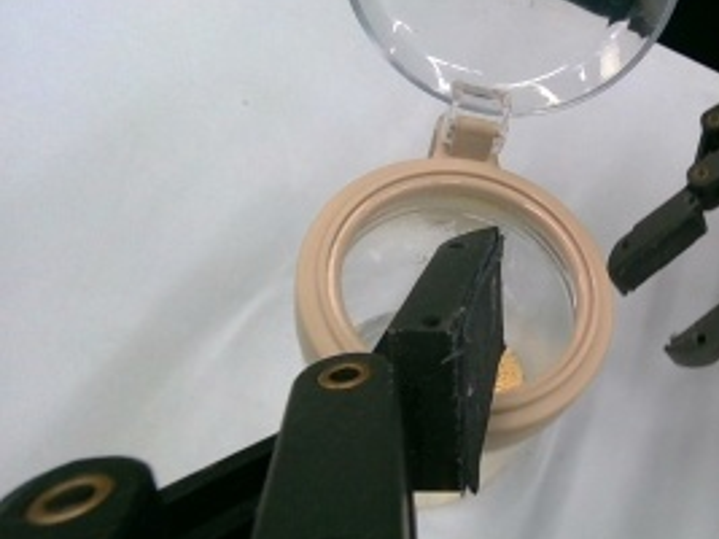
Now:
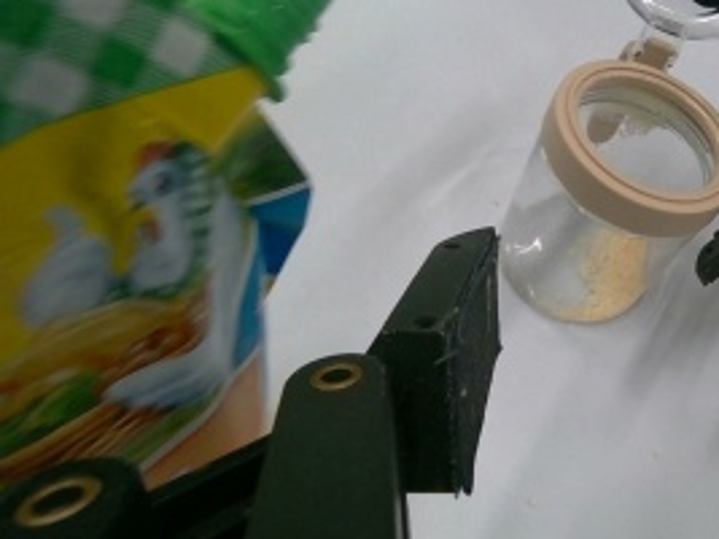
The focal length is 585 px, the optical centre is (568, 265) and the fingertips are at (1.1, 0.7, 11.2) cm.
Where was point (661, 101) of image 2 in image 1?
[491, 208]
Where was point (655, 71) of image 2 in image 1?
[476, 167]
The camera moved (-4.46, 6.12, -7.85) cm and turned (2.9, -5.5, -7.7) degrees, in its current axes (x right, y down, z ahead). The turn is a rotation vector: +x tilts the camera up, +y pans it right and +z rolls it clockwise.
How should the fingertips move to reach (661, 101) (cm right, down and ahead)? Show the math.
Same point in image 1: (491, 208)
Lens distortion: small
Corrected for the turn = (491, 208) rotated by (-2.9, 5.5, 7.7) degrees = (554, 232)
Disparity in y = 232 − 101 = 131 px
Pixels from centre = 232 − 265 = -33 px
Depth = (focal length × move down − pixels from centre × move ahead) / disparity = (585 × 6.12 − (-33) × (-7.85)) / 131 = (3580.2 − 259.05) / 131 = 3321.15 / 131 = 25.4 cm
Right of the camera = (x − centre x) × depth / focal length = (661 − 568) × 25.4 / 585 = 4.0 cm
Down from the camera = (y − centre y) × depth / focal length = (101 − 265) × 25.4 / 585 = -7.1 cm
From the fingertips = (right, down, depth) − fingertips = (4.0, -7.1, 25.4) − (1.1, 0.7, 11.2) = (2.9, -7.8, 14.2) cm
Is that point where the fingertips would close? no
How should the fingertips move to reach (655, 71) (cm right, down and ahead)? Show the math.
Same point in image 1: (476, 167)
Lens distortion: small
Corrected for the turn = (476, 167) rotated by (-2.9, 5.5, 7.7) degrees = (545, 190)
Disparity in y = 190 − 71 = 119 px
Pixels from centre = 190 − 265 = -75 px
Depth = (focal length × move down − pixels from centre × move ahead) / disparity = (585 × 6.12 − (-75) × (-7.85)) / 119 = (3580.2 − 588.75) / 119 = 2991.45 / 119 = 25.1 cm
Right of the camera = (x − centre x) × depth / focal length = (655 − 568) × 25.1 / 585 = 3.7 cm
Down from the camera = (y − centre y) × depth / focal length = (71 − 265) × 25.1 / 585 = -8.3 cm
From the fingertips = (right, down, depth) − fingertips = (3.7, -8.3, 25.1) − (1.1, 0.7, 11.2) = (2.6, -9.0, 13.9) cm
Is that point where the fingertips would close? no
